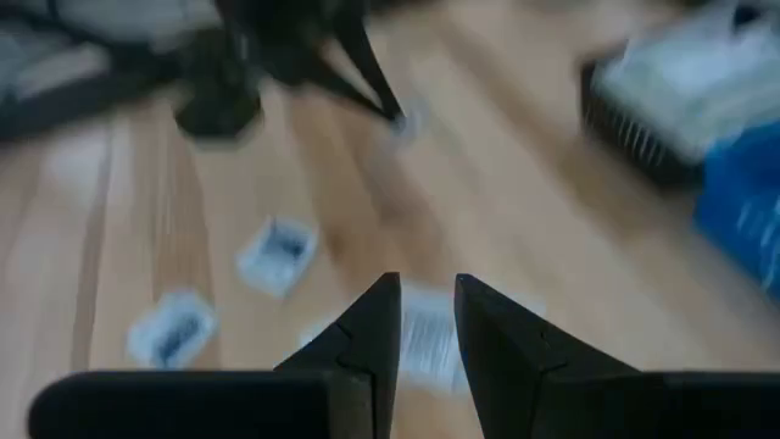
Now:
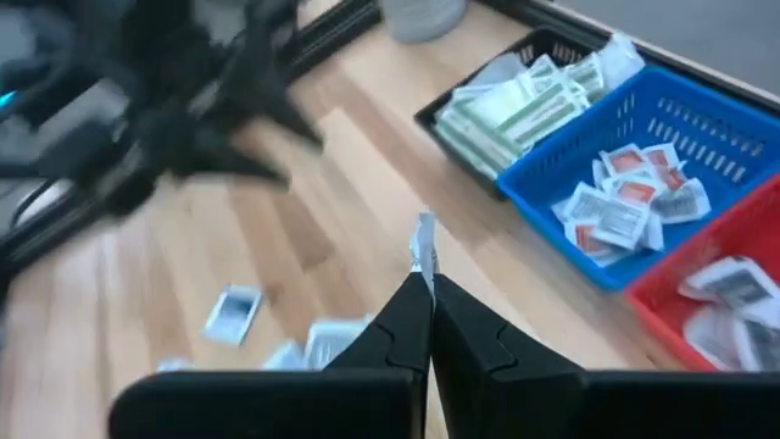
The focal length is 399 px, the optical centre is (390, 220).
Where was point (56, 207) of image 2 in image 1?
[64, 89]
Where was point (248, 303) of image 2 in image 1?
[297, 246]
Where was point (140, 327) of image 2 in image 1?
[147, 248]
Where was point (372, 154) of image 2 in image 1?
[483, 106]
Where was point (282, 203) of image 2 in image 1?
[358, 138]
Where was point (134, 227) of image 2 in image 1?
[154, 129]
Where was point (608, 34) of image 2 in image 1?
out of view
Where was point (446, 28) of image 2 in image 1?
out of view
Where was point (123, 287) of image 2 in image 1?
[132, 196]
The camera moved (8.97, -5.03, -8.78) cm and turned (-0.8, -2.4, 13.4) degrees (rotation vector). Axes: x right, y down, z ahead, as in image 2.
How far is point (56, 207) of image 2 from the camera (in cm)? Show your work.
In image 1: (64, 89)
Lens distortion: small
Corrected for the turn = (64, 89) rotated by (0.8, 2.4, -13.4) degrees = (69, 162)
Disparity in y = 162 − 207 = -45 px
Pixels from centre = 162 − 220 = -58 px
Depth = (focal length × move down − pixels from centre × move ahead) ÷ disparity = (399 × (-5.03) − (-58) × (-8.78)) ÷ (-45) = (-2006.97 − 509.24) ÷ (-45) = -2516.21 ÷ (-45) = 55.9 cm
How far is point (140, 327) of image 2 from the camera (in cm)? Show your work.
In image 1: (147, 248)
Lens distortion: small
Corrected for the turn = (147, 248) rotated by (0.8, 2.4, -13.4) degrees = (182, 294)
Disparity in x = 182 − 140 = 42 px
Pixels from centre = 182 − 390 = -208 px
Depth = (focal length × move right − pixels from centre × move ahead) ÷ disparity = (399 × 8.97 − (-208) × (-8.78)) ÷ 42 = (3579.03 − 1826.24) ÷ 42 = 1752.79 ÷ 42 = 41.7 cm
